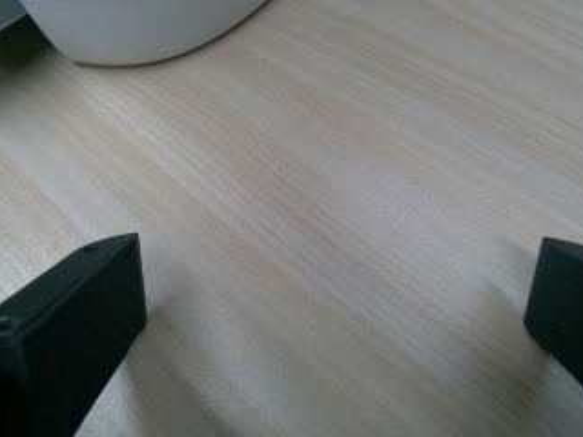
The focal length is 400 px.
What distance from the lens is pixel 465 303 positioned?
0.347ft

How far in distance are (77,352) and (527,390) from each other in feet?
0.329

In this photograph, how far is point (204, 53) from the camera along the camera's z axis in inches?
5.74

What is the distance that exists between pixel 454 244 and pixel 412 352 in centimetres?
3.3

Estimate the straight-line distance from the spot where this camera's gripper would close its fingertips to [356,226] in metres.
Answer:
0.011

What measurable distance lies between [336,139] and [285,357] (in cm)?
6.9

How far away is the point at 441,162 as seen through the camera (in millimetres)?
124

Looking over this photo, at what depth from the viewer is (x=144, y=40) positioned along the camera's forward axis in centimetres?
12.9

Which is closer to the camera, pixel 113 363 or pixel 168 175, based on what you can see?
pixel 113 363

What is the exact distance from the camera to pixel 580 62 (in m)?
0.141

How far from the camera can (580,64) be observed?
0.141 metres

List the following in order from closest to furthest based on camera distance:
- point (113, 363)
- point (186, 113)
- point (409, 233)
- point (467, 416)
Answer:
point (113, 363), point (467, 416), point (409, 233), point (186, 113)

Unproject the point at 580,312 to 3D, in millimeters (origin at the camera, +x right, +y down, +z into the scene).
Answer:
(54, 17, 72)

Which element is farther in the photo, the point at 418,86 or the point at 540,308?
the point at 418,86

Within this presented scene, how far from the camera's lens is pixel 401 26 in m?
0.151

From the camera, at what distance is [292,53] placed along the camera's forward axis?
14.5cm

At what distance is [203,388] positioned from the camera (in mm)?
98

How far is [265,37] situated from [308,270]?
0.093m

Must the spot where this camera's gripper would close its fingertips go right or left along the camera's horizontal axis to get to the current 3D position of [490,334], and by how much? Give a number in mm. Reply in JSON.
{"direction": "right", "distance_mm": 42}

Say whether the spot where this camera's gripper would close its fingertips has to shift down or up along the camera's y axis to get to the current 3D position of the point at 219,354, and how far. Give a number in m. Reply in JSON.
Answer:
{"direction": "down", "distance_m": 0.028}

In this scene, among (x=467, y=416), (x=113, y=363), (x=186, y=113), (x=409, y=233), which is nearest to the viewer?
(x=113, y=363)

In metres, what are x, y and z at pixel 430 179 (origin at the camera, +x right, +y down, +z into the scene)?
(0.043, -0.012, 0.122)

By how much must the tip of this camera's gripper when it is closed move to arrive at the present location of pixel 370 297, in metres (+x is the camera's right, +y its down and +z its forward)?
(0.012, 0.015, -0.005)

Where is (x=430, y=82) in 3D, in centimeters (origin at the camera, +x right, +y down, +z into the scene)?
(4.9, -4.8, 13.8)

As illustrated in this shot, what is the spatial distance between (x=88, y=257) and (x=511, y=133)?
5.02 inches

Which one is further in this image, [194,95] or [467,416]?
[194,95]
